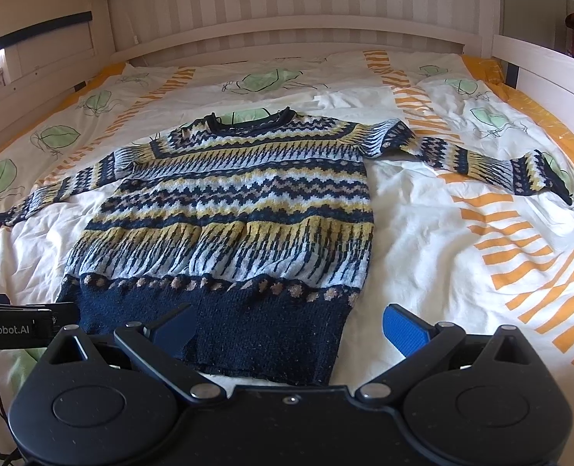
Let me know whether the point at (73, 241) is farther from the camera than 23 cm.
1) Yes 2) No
1
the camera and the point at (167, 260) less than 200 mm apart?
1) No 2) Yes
1
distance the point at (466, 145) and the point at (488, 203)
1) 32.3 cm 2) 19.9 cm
2
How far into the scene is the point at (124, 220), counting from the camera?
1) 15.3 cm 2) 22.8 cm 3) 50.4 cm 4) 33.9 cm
4
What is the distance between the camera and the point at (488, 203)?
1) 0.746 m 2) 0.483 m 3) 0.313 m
3
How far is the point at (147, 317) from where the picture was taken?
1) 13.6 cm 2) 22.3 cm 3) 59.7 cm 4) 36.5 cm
2
